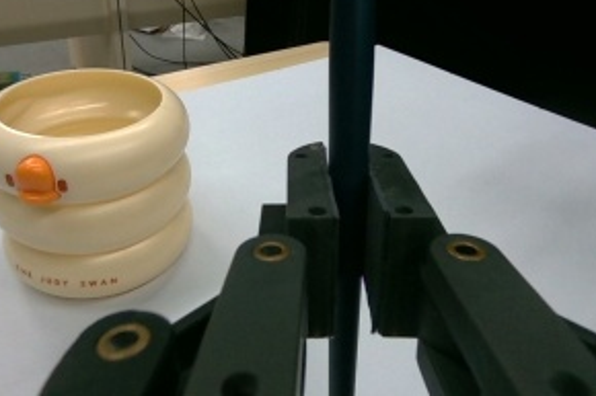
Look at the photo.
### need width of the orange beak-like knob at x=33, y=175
1.7 centimeters.

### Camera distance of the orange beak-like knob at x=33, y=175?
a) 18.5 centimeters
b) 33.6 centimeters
a

